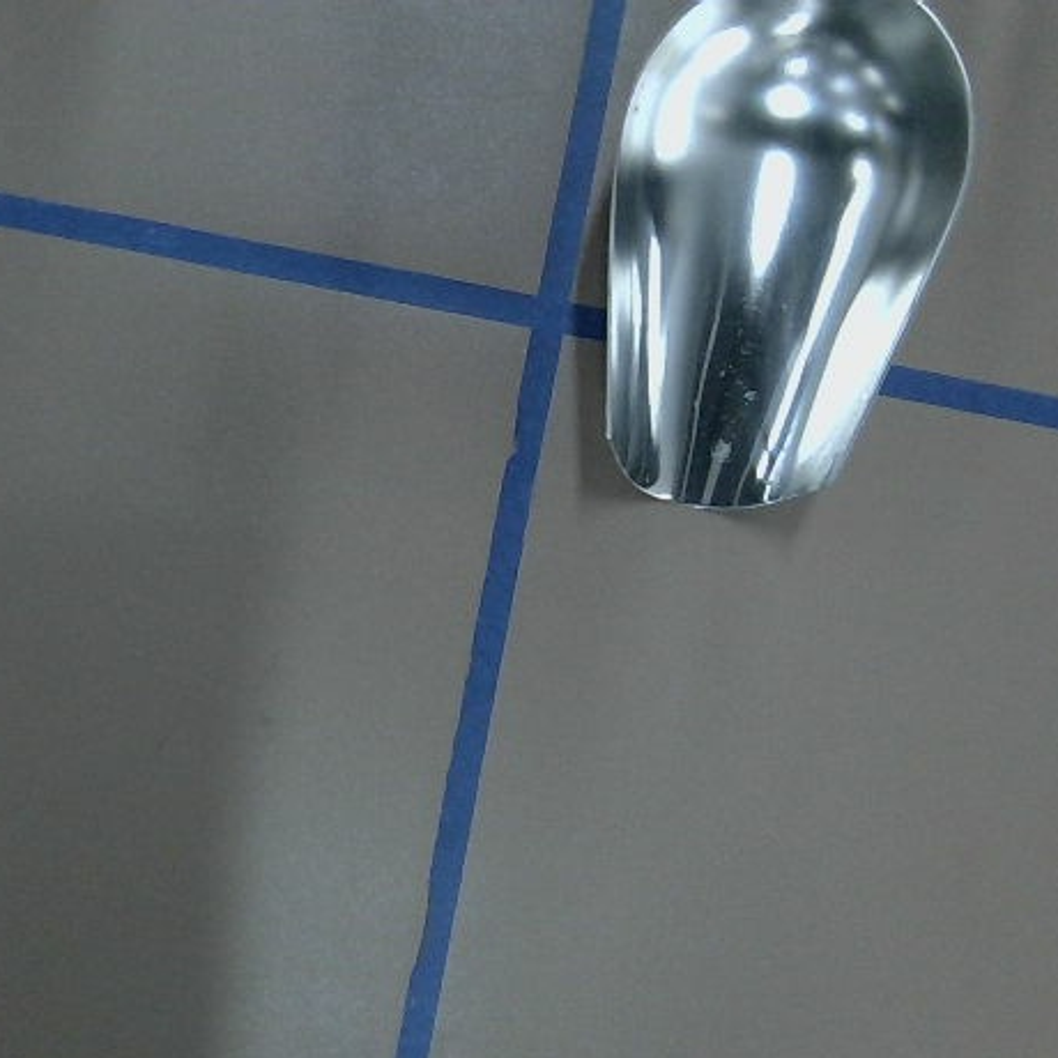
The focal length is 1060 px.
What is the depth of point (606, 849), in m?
0.33
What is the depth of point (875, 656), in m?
0.33
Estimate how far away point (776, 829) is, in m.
0.33
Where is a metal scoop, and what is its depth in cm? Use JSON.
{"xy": [780, 254], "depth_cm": 29.1}
